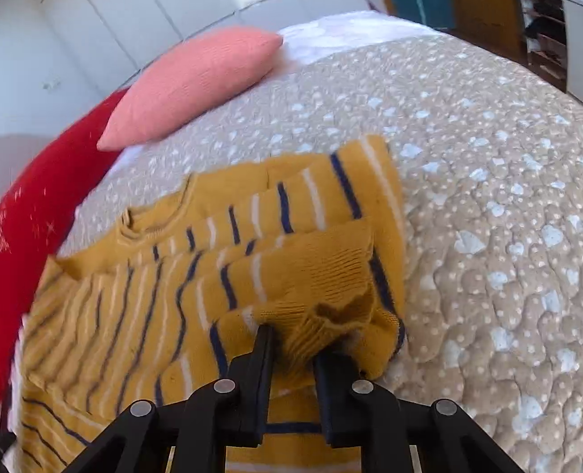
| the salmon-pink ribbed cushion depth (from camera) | 42 cm. |
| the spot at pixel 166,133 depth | 49 cm. |
